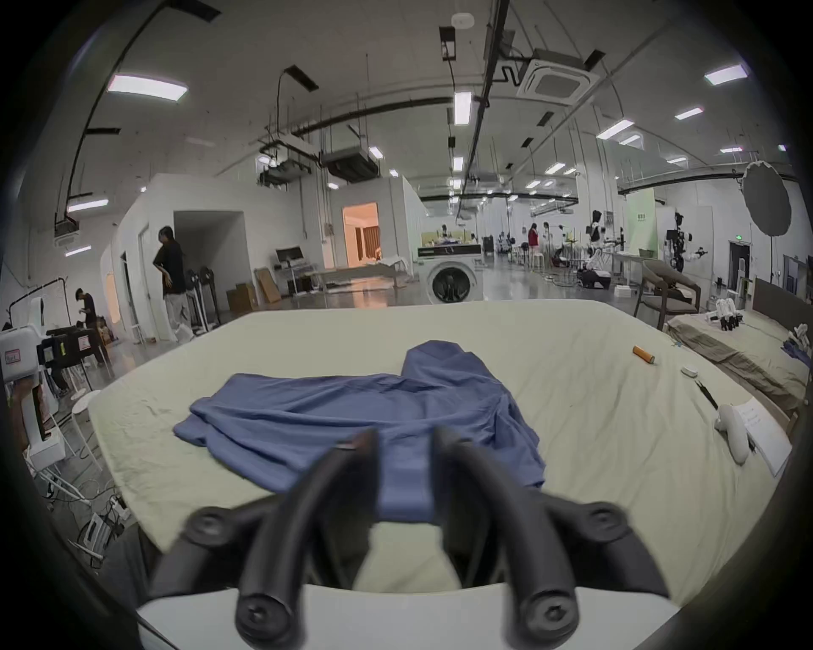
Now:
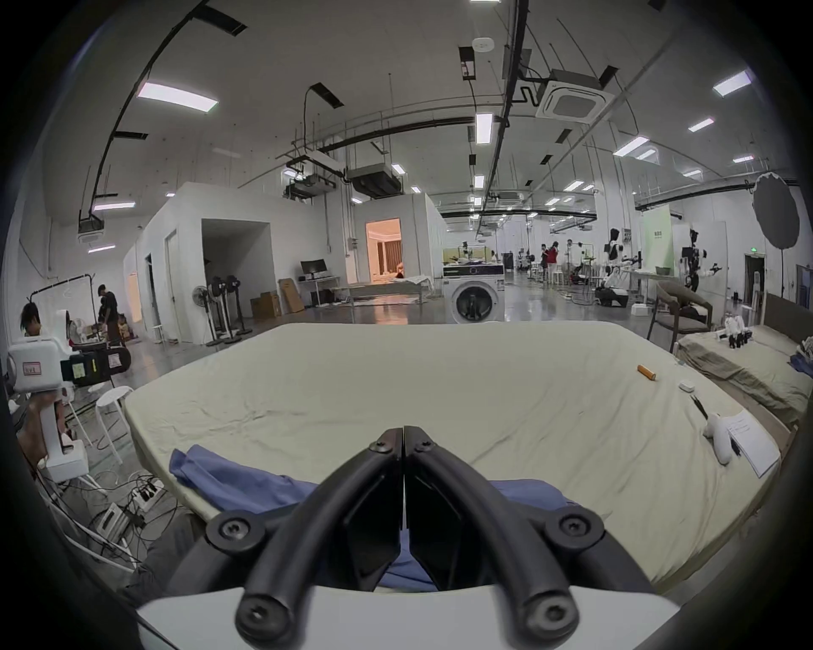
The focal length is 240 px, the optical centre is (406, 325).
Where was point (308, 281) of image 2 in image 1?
[285, 269]
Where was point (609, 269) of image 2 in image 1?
[591, 251]
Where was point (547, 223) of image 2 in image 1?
[528, 206]
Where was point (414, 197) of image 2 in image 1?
[391, 180]
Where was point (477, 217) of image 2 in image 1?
[456, 201]
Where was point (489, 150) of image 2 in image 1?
[468, 132]
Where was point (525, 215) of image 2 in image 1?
[505, 198]
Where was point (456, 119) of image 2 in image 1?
[434, 100]
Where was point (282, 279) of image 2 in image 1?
[258, 269]
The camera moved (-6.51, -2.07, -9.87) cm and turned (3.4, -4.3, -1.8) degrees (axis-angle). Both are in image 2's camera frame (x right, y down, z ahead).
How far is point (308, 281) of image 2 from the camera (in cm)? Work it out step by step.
In image 1: (285, 269)
Lens distortion: too large to triangulate
Depth by eye ≈ 603.6 cm
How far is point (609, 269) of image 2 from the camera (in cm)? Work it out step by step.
In image 1: (591, 251)
Lens distortion: too large to triangulate
Depth by eye ≈ 367.1 cm
